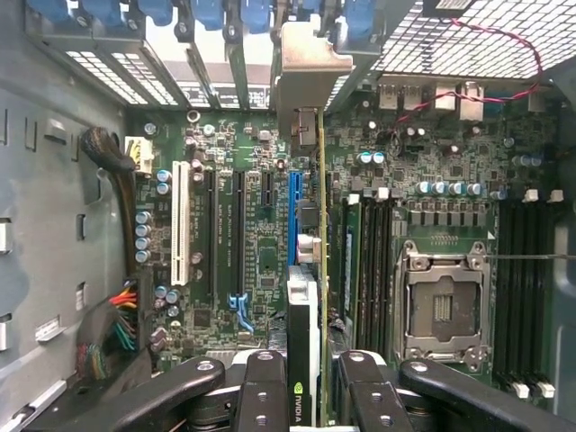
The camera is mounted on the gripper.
* **the CPU socket seen at [445, 305] z-depth (centimeters):** 27
* **the motherboard seen at [252, 261] depth from viewpoint (centimeters):** 26
* **the surface at [268, 189] z distance from camera (centimeters):** 25
* **viewer distance to the surface at [25, 384] (centimeters):** 15
* **depth to the surface at [390, 345] (centimeters):** 27
* **range offset the surface at [290, 245] behind the surface at [100, 99] (centimeters):** 5
* **depth at the surface at [455, 302] (centimeters):** 27
* **the surface at [14, 250] distance to camera (centimeters):** 14
